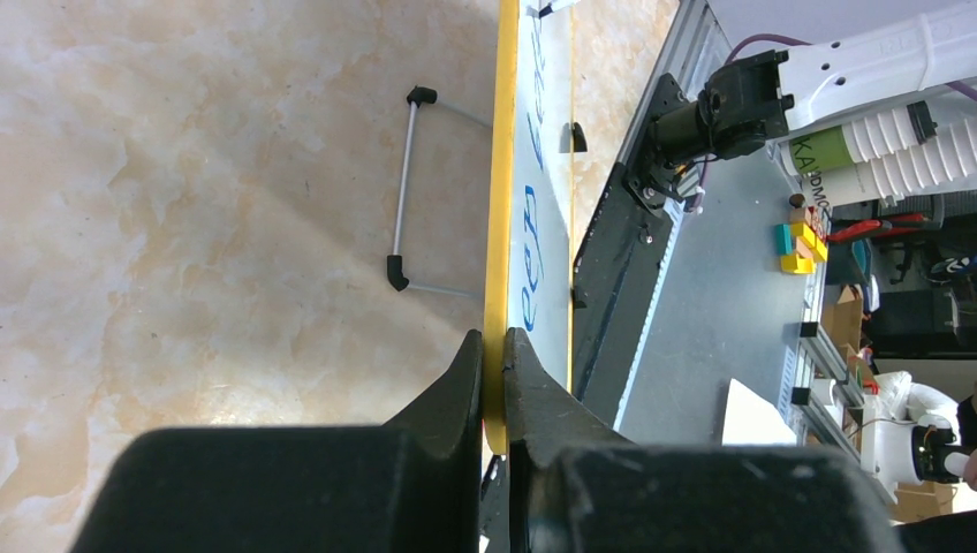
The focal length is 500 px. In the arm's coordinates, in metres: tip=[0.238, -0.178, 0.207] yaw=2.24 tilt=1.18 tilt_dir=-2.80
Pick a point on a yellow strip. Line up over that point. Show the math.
Yellow strip: at (504, 126)
Where the gripper would land: (296, 357)
Error right in the image: about -0.001 m
Error up in the image: about 0.067 m
Image right, in the arm's axes = (cos(yaw), sin(yaw)) = (cos(2.24), sin(2.24)) = (-0.620, 0.784)
Image up, in the arm's axes = (-sin(yaw), cos(yaw)) = (-0.784, -0.620)
Move = error right * image right + error up * image up = -0.001 * (-0.620, 0.784) + 0.067 * (-0.784, -0.620) = (-0.052, -0.042) m
New position = tip + move = (0.238, -0.178) + (-0.052, -0.042) = (0.186, -0.220) m
Distance to move = sqrt((-0.052)^2 + (-0.042)^2) = 0.067 m
Lined up already (within 0.02 m)? 0.067 >= 0.02, so no
